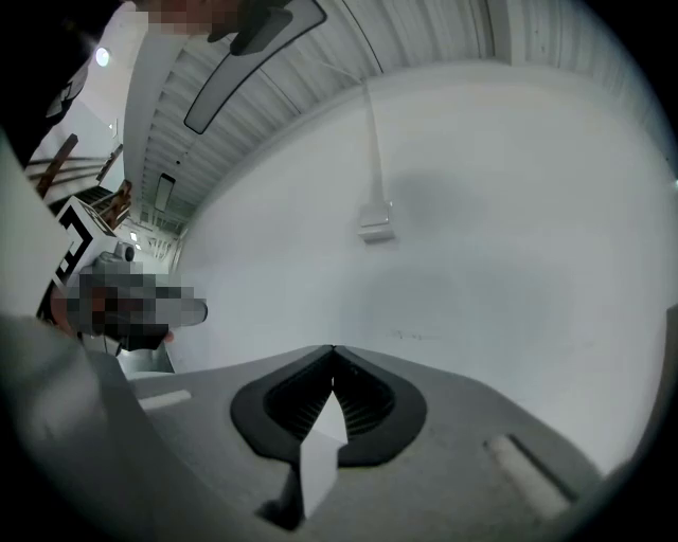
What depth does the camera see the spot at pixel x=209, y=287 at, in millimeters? 872 millimeters
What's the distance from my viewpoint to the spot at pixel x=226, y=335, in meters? 0.640 meters
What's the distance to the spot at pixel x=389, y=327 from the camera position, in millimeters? 322 millimeters
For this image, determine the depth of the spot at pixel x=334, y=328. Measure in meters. 0.384 meters
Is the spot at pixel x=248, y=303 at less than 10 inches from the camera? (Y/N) N
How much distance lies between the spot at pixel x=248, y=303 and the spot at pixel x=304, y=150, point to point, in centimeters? 77.0 centimeters
